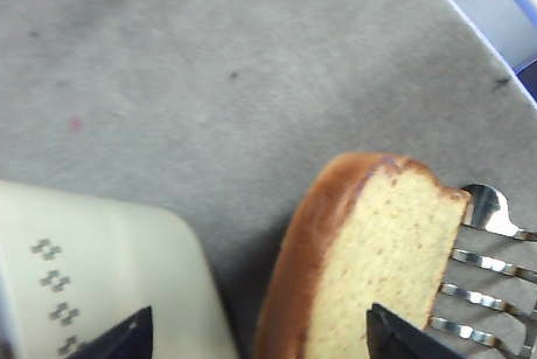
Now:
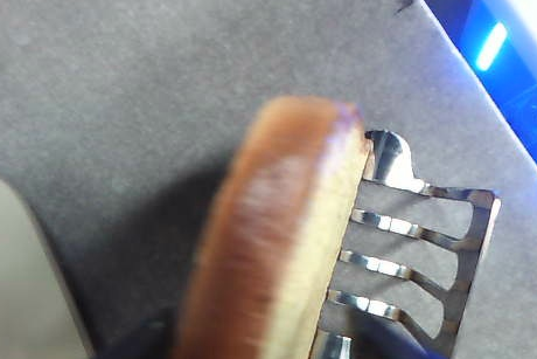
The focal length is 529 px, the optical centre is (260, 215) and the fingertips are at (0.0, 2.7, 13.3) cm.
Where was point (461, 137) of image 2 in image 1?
out of view
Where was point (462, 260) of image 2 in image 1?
out of view
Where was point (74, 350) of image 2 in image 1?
[226, 351]
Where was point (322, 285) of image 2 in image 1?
[412, 303]
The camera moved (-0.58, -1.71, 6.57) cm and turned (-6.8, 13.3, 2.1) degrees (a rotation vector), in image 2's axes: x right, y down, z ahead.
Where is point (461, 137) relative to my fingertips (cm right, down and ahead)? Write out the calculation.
In image 1: out of view, so can't triangulate
Depth ≈ 23.5 cm
Right of the camera = (x − centre x) × depth / focal length = (461 − 260) × 23.5 / 529 = 8.9 cm
Down from the camera = (y − centre y) × depth / focal length = (137 − 215) × 23.5 / 529 = -3.5 cm
From the fingertips = (right, down, depth) − fingertips = (8.9, -3.5, 23.5) − (0.0, 2.7, 13.3) = (8.9, -6.2, 10.2) cm
Would closing now pinch that exact spot? no
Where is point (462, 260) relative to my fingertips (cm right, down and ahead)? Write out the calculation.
In image 1: out of view, so can't triangulate
Depth ≈ 18.8 cm
Right of the camera = (x − centre x) × depth / focal length = (462 − 260) × 18.8 / 529 = 7.2 cm
Down from the camera = (y − centre y) × depth / focal length = (260 − 215) × 18.8 / 529 = 1.6 cm
From the fingertips = (right, down, depth) − fingertips = (7.2, 1.6, 18.8) − (0.0, 2.7, 13.3) = (7.2, -1.1, 5.5) cm
Would closing now pinch that exact spot? no
